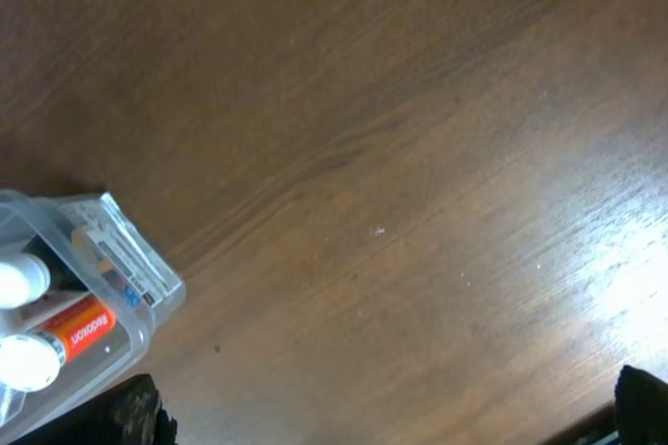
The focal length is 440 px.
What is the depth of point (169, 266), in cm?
37.0
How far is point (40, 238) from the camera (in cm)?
28.5
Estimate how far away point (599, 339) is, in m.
0.380
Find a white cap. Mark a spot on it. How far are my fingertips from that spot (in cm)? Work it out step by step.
Where the fingertips would meet: at (369, 400), depth: about 9.5 cm
White cap: at (12, 279), depth: about 25.2 cm
Forward = object depth - fingertip depth = 25.2 - 9.5 = 15.7 cm
Right of the fingertips: about -20.6 cm
Down from the fingertips: about -1.1 cm
Total distance = sqrt(forward^2 + right^2 + down^2) = sqrt(15.7^2 + (-20.6)^2 + (-1.1)^2) = 25.9 cm
